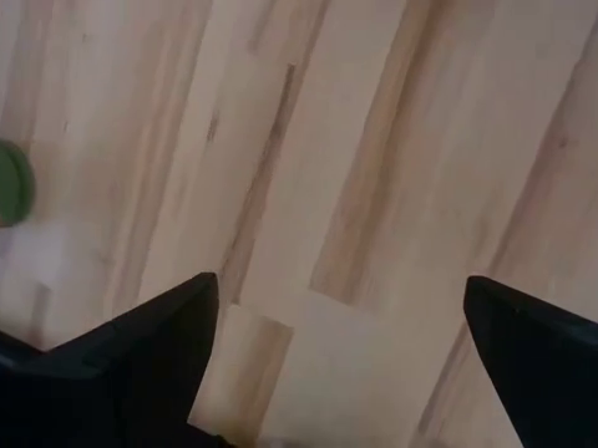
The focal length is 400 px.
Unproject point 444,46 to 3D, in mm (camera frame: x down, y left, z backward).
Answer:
(-97, -80, -218)

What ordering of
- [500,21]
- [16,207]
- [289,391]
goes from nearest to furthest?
[500,21], [289,391], [16,207]

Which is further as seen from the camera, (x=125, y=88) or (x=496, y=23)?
(x=125, y=88)

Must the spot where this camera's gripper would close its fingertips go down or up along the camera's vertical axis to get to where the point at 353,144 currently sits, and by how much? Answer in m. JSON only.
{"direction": "up", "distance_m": 0.067}

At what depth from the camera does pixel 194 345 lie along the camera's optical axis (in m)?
0.09

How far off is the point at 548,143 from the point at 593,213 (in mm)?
45

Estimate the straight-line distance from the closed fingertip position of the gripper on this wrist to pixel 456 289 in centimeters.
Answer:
14.9

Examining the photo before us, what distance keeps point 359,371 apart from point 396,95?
0.564 feet

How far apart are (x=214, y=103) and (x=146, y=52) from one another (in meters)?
0.06

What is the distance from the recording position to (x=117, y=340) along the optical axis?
6.8 cm

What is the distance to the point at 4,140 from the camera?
306 millimetres

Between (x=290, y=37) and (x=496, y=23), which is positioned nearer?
(x=496, y=23)

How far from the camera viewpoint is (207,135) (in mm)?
262

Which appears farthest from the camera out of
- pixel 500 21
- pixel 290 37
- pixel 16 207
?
pixel 16 207

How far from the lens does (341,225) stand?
0.25 m

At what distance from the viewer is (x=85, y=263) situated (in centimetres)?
30.3

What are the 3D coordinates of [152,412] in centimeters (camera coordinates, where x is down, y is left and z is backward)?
(3.3, 2.6, -7.1)

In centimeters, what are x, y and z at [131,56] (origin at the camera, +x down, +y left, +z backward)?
(-11.0, 11.0, -26.9)

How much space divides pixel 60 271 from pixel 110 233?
5.7 centimetres

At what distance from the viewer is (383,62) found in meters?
0.23

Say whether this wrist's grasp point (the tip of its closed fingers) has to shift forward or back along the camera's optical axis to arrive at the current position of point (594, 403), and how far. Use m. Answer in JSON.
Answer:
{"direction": "back", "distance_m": 0.045}

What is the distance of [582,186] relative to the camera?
0.21 metres

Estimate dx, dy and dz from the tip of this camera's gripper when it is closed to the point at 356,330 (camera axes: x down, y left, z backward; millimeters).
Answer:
(47, -23, -145)

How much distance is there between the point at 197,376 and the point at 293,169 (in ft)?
0.57

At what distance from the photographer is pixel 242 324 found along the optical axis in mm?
275

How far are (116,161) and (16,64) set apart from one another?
104 mm

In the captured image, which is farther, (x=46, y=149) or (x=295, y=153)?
(x=46, y=149)
